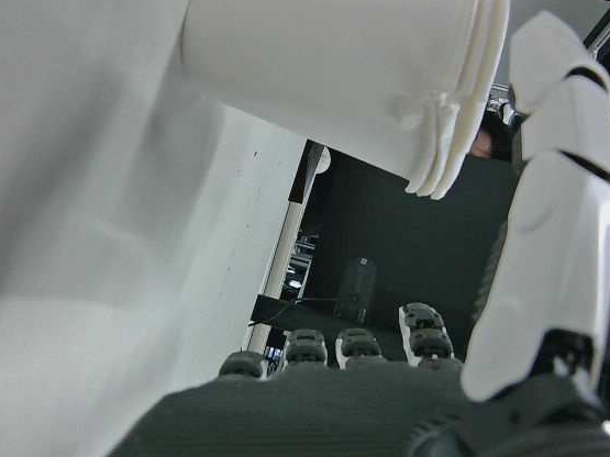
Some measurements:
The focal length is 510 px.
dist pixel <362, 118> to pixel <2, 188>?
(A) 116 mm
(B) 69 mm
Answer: (A) 116 mm
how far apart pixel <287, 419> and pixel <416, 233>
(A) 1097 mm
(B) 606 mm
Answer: (B) 606 mm
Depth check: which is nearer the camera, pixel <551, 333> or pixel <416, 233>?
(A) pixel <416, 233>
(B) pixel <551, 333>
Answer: (B) pixel <551, 333>
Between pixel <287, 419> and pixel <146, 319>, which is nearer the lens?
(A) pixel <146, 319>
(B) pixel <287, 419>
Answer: (B) pixel <287, 419>
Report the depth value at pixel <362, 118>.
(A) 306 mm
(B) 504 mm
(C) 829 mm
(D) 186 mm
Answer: (D) 186 mm
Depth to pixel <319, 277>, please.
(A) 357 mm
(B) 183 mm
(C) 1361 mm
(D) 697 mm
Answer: (D) 697 mm
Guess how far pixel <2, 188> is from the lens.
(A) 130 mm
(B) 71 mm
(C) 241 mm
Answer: (A) 130 mm
